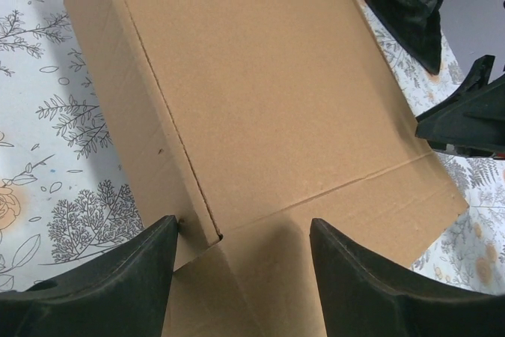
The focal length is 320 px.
the box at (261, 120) distance from lens - 0.17 metres.
